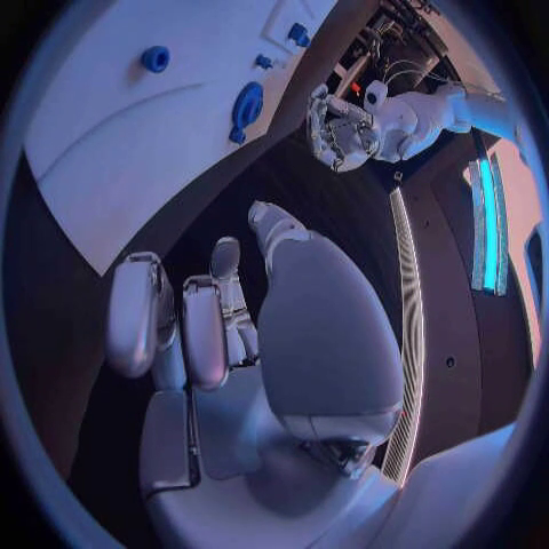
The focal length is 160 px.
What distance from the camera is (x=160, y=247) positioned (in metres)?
0.212

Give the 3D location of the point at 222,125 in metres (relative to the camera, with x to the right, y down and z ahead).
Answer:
(-0.063, -0.158, 0.163)

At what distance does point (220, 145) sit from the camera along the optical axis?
19.2 cm

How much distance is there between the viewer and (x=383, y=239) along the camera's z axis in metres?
1.427

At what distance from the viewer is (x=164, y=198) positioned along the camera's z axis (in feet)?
0.495

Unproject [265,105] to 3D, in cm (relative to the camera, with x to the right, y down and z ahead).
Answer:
(-0.8, -25.1, 22.3)

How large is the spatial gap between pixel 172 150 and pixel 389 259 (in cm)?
188.3

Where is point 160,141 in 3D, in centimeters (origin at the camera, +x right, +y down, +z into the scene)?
(-9.8, -9.5, 9.8)

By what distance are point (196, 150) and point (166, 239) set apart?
0.127 m

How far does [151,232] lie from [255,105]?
0.203 metres

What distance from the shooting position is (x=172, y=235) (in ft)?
0.744

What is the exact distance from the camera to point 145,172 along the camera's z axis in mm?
102

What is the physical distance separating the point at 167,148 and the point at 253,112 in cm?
13.1

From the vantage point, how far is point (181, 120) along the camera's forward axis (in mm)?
103

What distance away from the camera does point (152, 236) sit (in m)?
0.177

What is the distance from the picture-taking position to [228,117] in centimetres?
16.1
